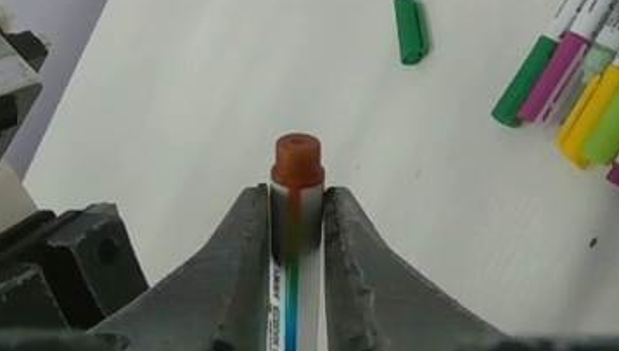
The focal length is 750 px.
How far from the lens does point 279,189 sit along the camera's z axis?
0.146 m

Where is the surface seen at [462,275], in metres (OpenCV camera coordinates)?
(0.067, 0.043, 0.330)

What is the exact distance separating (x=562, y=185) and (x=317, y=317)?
18.1 centimetres

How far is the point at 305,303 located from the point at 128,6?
23.69 inches

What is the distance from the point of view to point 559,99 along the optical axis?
12.05 inches

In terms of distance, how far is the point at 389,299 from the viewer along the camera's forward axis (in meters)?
0.090

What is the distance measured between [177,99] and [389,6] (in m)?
0.219

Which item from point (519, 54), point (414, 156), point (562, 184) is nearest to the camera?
point (562, 184)

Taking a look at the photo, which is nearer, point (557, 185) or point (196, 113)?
point (557, 185)

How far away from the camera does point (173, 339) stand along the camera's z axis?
76 mm

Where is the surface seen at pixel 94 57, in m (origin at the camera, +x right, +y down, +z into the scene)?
(-0.211, -0.116, 0.726)

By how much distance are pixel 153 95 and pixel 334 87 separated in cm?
22.5

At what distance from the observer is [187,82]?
22.39 inches

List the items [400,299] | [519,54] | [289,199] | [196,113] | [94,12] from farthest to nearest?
1. [94,12]
2. [196,113]
3. [519,54]
4. [289,199]
5. [400,299]

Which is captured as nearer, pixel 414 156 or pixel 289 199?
pixel 289 199

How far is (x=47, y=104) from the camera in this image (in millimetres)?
777

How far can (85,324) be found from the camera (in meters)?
0.203

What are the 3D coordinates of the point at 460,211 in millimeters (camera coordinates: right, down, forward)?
(68, 16, 340)

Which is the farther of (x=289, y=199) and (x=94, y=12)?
(x=94, y=12)

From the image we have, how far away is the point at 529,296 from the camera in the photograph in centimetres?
30.2

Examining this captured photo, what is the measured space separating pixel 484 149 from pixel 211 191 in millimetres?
215

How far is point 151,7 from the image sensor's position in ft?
2.157
